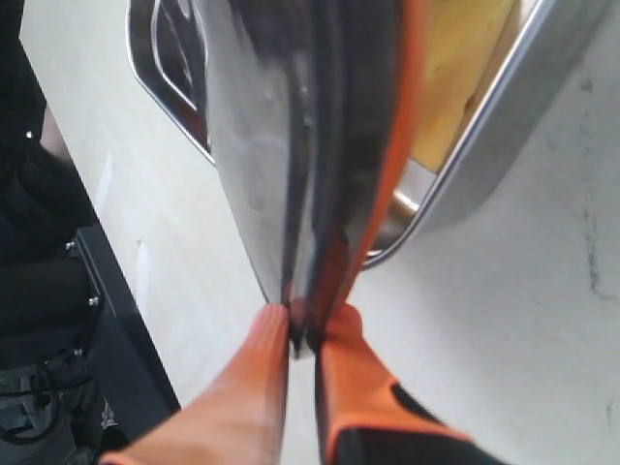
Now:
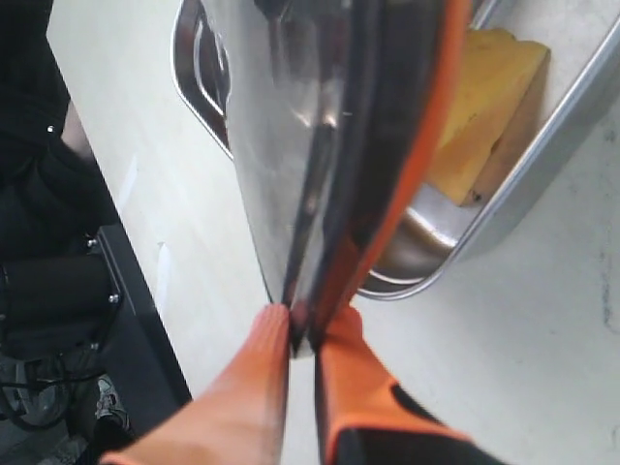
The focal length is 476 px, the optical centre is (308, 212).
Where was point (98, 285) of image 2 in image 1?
[77, 288]
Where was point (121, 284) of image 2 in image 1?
[101, 286]
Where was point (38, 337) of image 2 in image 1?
[17, 345]
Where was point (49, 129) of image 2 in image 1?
[28, 135]
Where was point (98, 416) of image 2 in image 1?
[104, 426]
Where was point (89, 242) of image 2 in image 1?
[67, 245]
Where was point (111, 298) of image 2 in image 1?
[91, 301]
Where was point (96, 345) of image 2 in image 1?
[80, 351]
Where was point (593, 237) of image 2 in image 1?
[575, 196]
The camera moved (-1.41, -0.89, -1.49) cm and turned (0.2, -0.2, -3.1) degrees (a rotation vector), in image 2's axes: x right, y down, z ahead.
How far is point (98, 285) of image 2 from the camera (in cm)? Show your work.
In image 1: (77, 288)
Lens distortion: small
Without the rotation = (77, 288) rotated by (-0.2, 0.2, 3.1) degrees = (75, 277)
Disparity in x = 75 - 98 = -23 px
Pixels from centre = 75 - 308 = -233 px
Depth = (focal length * move right - pixels from centre * move ahead) / disparity = (476 * (-1.41) - (-233) * (-1.49)) / (-23) = (-671.16 - 347.17) / (-23) = -1018.33 / (-23) = 44.3 cm
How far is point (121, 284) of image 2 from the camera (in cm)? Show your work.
In image 1: (101, 286)
Lens distortion: small
Without the rotation = (101, 286) rotated by (-0.2, 0.2, 3.1) degrees = (99, 276)
Disparity in x = 99 - 121 = -22 px
Pixels from centre = 99 - 308 = -209 px
Depth = (focal length * move right - pixels from centre * move ahead) / disparity = (476 * (-1.41) - (-209) * (-1.49)) / (-22) = (-671.16 - 311.41) / (-22) = -982.57 / (-22) = 44.7 cm
